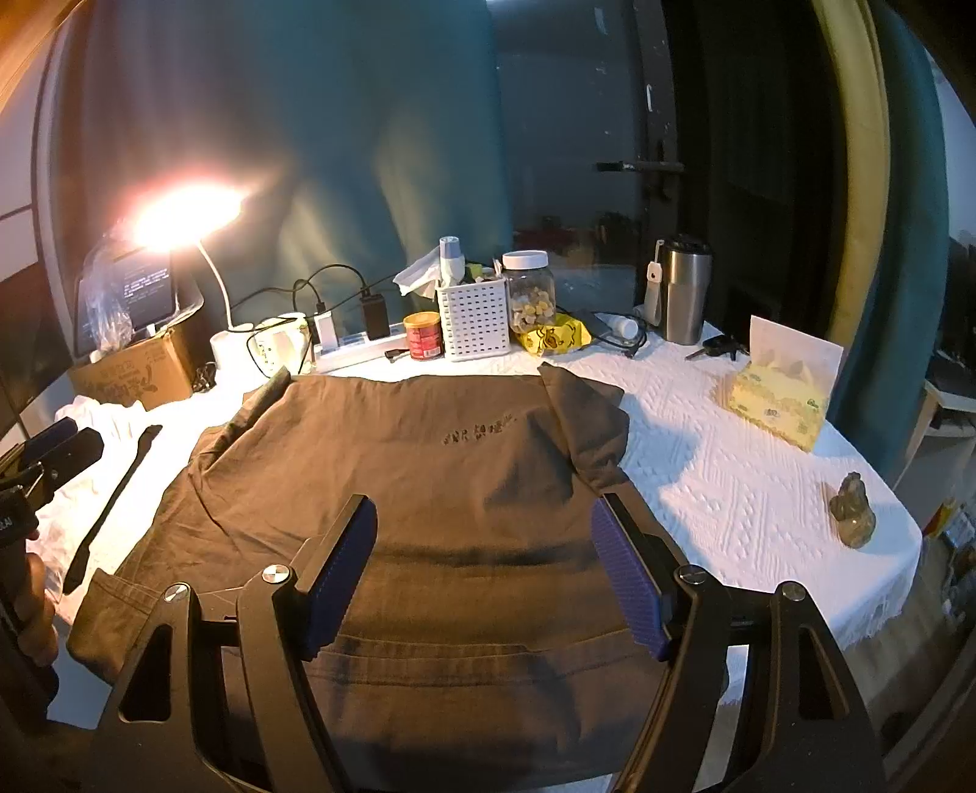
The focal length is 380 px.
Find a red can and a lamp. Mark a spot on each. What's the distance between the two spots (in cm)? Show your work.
Red can: at (421, 326), depth ~ 58.1 cm
Lamp: at (188, 213), depth ~ 37.6 cm
Gap in the image plane ~ 37.4 cm
Depth gap = 58.1 - 37.6 = 20.5 cm
Straight-line distance = sqrt(gap in the image plane**2 + depth gap**2) = sqrt(37.4**2 + 20.5**2) = 42.6 cm
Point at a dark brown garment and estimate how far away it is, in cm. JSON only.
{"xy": [486, 662], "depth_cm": 20.4}
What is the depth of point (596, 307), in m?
0.723
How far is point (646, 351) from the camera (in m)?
0.563
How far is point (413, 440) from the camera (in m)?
0.415
